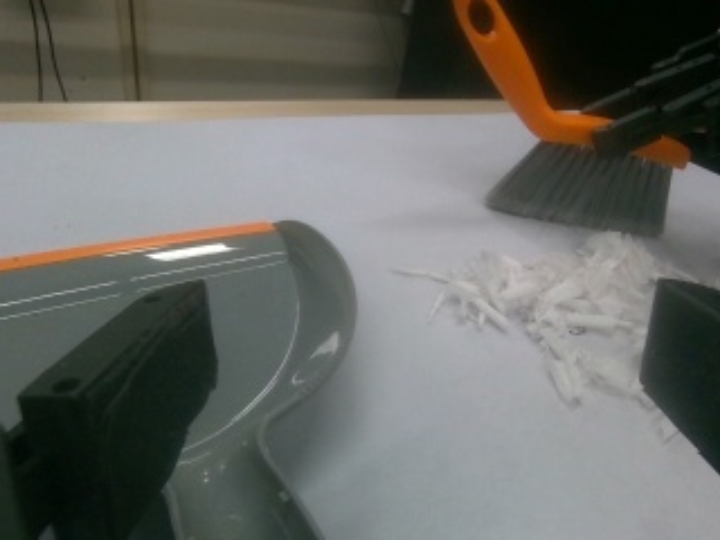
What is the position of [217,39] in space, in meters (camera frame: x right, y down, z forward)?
(-0.408, -0.662, 1.414)

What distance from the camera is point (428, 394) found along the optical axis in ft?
0.674

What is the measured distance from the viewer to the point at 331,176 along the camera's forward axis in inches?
14.00

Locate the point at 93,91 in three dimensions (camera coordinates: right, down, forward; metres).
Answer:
(-0.699, -0.471, 1.308)

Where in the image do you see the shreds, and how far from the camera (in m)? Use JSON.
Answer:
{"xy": [556, 298], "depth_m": 0.279}

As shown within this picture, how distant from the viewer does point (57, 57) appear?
121.6 cm

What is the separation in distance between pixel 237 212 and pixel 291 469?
0.556ft

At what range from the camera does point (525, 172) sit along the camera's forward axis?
40.6 cm

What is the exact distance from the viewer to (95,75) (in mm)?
1293

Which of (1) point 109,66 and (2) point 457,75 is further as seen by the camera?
(2) point 457,75

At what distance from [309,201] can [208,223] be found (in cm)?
7.0

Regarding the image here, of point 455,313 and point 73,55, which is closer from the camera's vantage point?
point 455,313

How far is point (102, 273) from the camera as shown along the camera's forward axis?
222 mm

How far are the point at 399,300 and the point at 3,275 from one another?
17.6 centimetres

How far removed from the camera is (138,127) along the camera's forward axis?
36.4cm

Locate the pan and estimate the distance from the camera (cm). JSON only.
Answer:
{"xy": [73, 304], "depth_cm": 20.6}

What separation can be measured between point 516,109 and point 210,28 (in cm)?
131.9

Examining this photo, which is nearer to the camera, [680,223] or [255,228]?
[255,228]

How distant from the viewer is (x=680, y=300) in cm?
7.9
